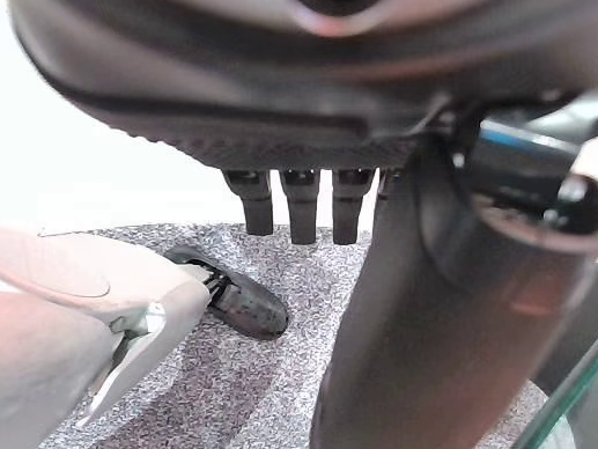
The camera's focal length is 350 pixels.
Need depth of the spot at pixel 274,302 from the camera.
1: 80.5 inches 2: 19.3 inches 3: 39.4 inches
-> 2
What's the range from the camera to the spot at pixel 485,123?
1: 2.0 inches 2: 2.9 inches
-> 1
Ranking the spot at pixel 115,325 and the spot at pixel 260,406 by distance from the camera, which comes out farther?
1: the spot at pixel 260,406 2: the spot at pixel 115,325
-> 1
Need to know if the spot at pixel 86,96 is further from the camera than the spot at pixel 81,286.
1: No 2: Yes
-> 1
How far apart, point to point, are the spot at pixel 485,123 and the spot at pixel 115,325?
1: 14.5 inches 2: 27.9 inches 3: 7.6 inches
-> 3
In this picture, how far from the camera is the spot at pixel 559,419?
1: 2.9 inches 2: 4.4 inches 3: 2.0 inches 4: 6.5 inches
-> 4
